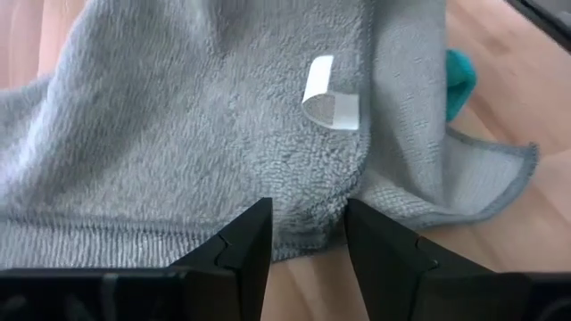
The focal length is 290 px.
The scene depth at the surface at (194, 228) is 116 millimetres.
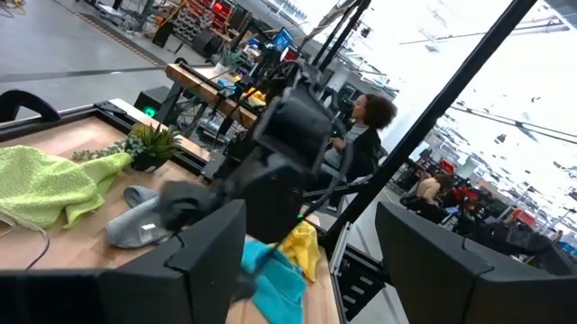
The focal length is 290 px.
The scene depth at the surface at (190, 78) is 1720 millimetres.
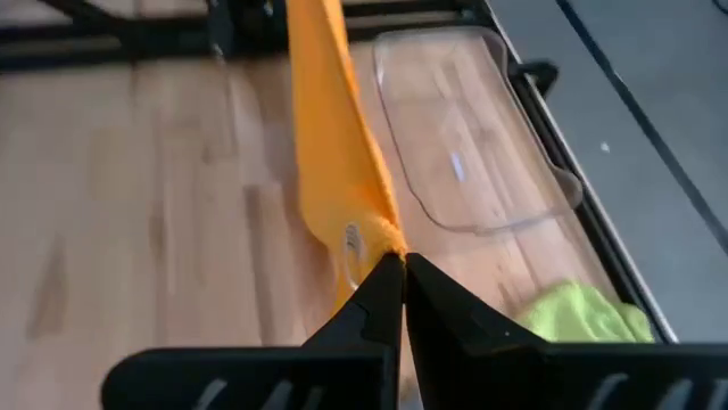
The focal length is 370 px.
The scene depth at the surface at (242, 312) is 376 millimetres.
